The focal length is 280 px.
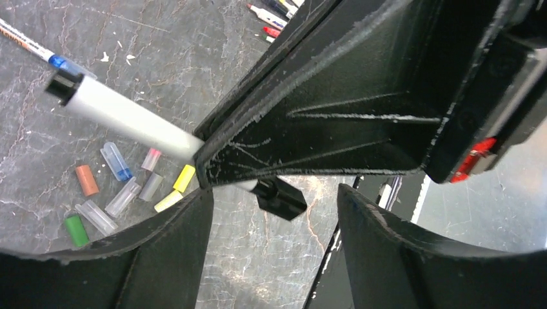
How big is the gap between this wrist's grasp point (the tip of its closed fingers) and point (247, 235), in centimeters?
21.2

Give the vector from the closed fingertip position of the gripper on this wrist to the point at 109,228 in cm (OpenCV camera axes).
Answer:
(-17.1, 5.6, 13.5)

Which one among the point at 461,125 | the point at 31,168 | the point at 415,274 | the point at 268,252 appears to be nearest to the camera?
the point at 415,274

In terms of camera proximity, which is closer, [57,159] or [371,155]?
[371,155]

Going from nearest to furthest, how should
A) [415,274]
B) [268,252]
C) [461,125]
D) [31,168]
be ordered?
[415,274]
[461,125]
[31,168]
[268,252]

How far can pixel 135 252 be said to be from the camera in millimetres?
67

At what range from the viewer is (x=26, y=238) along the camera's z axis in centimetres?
26.4

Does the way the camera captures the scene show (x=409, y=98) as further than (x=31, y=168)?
No

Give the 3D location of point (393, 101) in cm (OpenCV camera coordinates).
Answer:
(3.8, -1.8, 9.2)

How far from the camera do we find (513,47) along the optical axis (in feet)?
0.223

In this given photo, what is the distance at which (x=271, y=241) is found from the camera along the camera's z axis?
0.354 meters

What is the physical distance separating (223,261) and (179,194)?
0.314 feet

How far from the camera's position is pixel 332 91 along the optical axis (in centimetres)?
8.6

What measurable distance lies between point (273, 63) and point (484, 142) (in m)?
0.071

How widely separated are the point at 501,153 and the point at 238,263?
0.304 m

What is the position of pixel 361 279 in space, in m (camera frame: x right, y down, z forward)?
(0.031, 0.046, 0.103)

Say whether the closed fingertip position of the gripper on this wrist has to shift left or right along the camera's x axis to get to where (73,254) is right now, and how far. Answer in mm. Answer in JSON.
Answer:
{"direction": "left", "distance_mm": 43}

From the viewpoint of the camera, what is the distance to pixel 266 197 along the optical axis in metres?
0.120

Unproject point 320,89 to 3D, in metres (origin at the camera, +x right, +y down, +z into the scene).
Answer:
(0.013, -0.020, 0.084)

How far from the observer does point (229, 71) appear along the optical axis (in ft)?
1.159

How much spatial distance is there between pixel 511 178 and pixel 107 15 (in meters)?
0.720

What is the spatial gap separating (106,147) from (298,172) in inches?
10.56

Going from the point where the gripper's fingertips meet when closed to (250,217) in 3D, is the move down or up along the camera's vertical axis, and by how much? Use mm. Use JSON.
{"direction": "down", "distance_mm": 58}

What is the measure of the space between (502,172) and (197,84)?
57.7 centimetres

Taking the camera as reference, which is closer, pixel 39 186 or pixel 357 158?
pixel 357 158

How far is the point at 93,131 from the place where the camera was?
0.959 feet

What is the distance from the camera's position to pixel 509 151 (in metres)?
0.548
